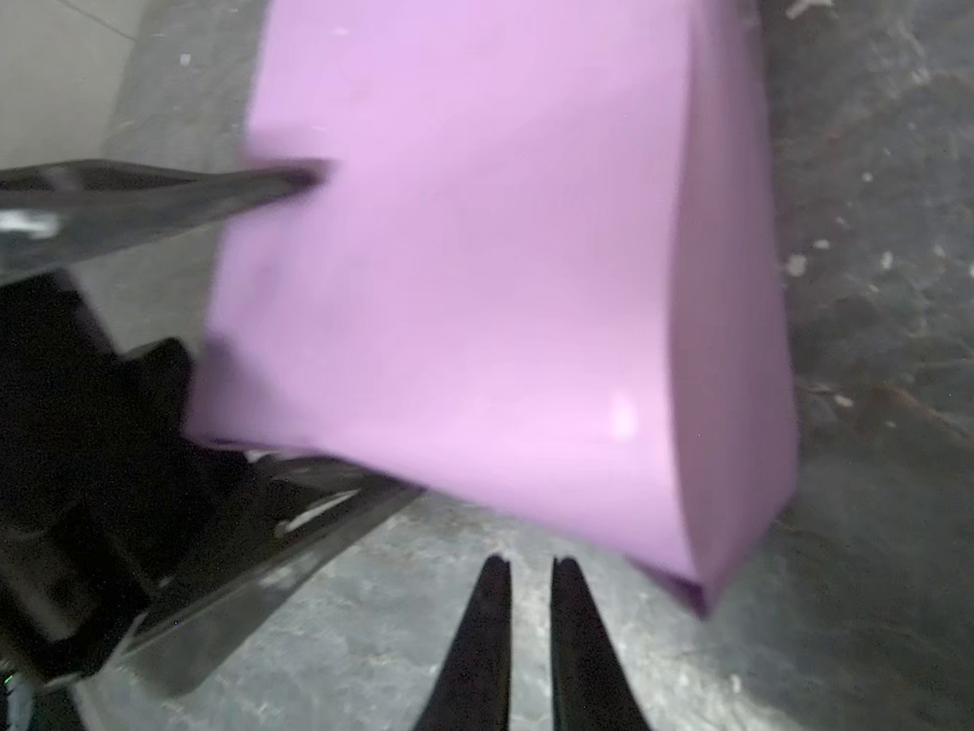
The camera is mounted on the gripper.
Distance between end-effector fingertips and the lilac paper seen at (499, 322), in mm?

52 millimeters

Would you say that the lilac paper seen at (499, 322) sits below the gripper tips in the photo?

no

